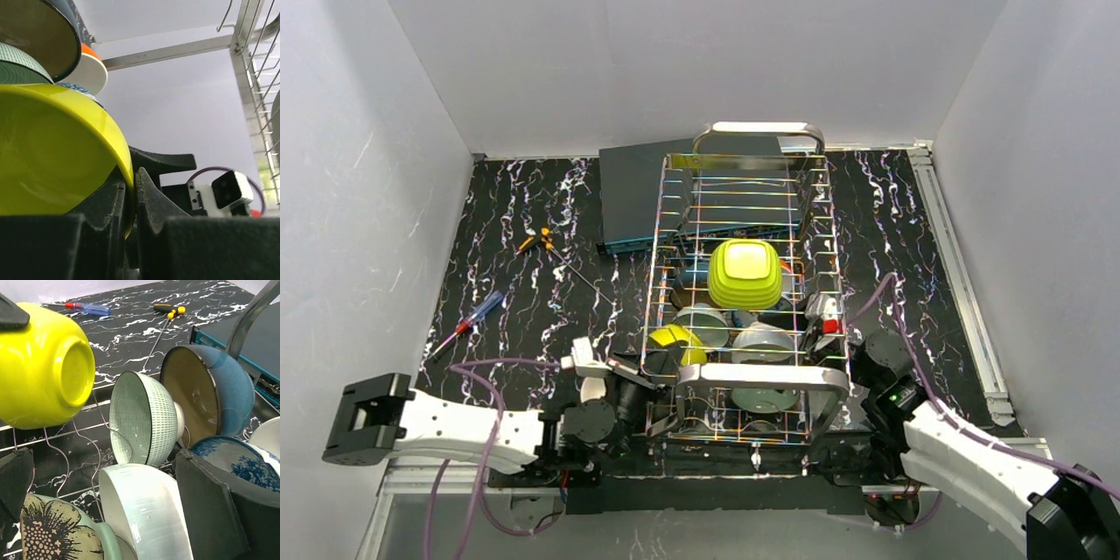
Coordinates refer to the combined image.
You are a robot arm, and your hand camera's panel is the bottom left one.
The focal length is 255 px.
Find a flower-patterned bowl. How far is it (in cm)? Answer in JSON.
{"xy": [54, 532], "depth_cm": 15.5}
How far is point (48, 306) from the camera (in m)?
0.683
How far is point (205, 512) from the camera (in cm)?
10.1
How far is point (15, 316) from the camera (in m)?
0.183
